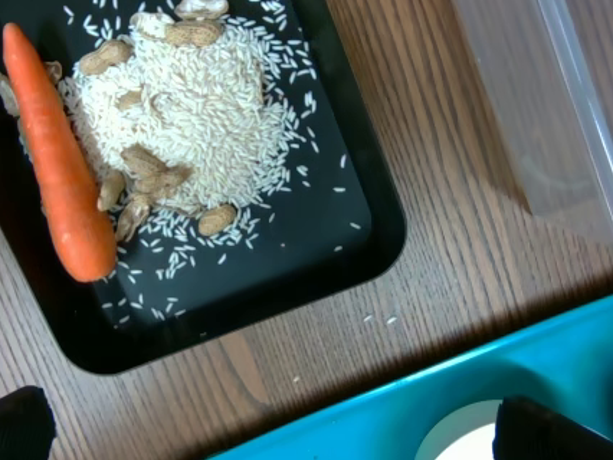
Prompt: Suppose I mirror this picture across its vertical axis. Would the carrot then appear on the right or left?
Response: right

Prompt: Which way should the gripper drift, left or right, to steer clear of the carrot?
Response: right

